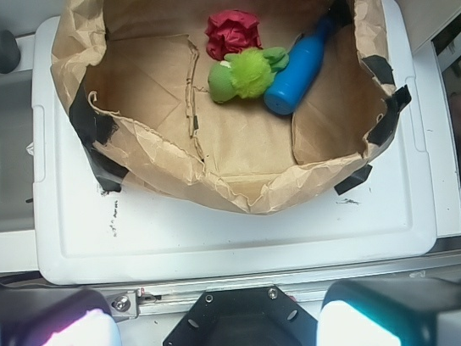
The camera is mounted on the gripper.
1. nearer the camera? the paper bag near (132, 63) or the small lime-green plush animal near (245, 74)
small lime-green plush animal
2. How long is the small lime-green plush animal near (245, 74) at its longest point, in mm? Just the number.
72
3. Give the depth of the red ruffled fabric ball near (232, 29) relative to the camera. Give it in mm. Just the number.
255
